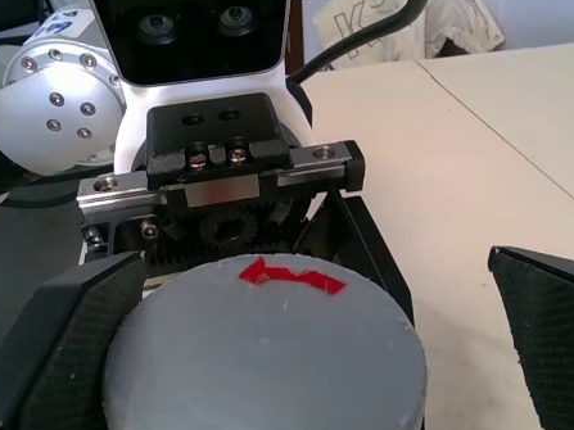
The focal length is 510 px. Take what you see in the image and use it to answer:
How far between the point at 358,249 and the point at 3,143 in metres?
0.18

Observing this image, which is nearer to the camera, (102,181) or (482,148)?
(102,181)

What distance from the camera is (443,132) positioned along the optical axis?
52.3 cm

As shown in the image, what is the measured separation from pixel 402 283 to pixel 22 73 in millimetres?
187

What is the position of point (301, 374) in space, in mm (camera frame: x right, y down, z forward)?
(2, 24, 76)

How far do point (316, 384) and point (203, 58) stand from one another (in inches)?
3.65

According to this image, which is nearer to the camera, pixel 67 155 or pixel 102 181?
pixel 102 181

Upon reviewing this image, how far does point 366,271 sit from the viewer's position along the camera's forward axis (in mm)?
129

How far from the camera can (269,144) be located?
0.13m

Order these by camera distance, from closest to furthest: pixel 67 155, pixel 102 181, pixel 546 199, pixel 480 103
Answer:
pixel 102 181 < pixel 67 155 < pixel 546 199 < pixel 480 103

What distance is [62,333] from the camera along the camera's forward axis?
65mm

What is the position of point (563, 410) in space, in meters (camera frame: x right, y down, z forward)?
(0.042, 0.030, 0.077)

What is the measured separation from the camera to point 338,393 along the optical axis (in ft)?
0.24

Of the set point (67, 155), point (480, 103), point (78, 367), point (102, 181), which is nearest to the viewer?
point (78, 367)

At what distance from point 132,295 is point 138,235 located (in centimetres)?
4.7

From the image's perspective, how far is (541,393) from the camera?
0.272ft

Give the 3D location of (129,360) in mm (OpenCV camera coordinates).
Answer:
(-24, 22, 75)

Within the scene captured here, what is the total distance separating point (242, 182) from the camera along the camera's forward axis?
0.13 metres

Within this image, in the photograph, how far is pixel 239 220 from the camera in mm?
142

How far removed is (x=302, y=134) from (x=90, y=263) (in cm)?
9.6

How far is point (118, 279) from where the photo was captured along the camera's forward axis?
0.278ft

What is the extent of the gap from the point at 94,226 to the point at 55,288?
0.200 feet

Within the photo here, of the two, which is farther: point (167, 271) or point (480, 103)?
point (480, 103)
